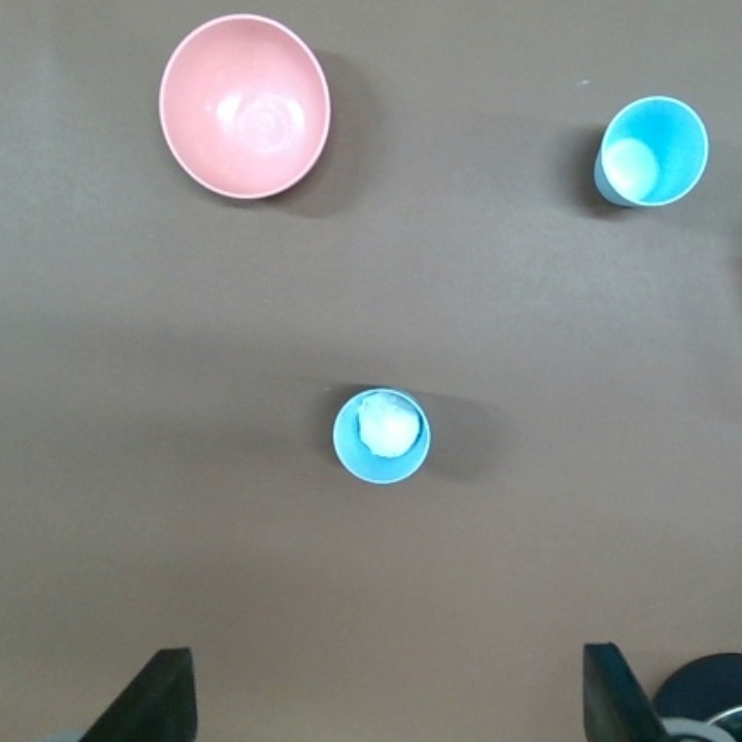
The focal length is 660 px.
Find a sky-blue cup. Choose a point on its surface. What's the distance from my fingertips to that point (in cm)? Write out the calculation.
Where the fingertips would meet: pixel (391, 653), depth: about 16.4 cm
Sky-blue cup: pixel (653, 154), depth: about 54.6 cm
Ahead = object depth - fingertip depth = 54.6 - 16.4 = 38.2 cm
Right of the fingertips: about 19.3 cm
Down from the fingertips: about -27.4 cm
Distance = sqrt(ahead^2 + right^2 + down^2) = sqrt(38.2^2 + 19.3^2 + (-27.4)^2) = 50.8 cm
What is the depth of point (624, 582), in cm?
62.2
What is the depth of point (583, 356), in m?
0.586
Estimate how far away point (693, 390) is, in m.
0.587
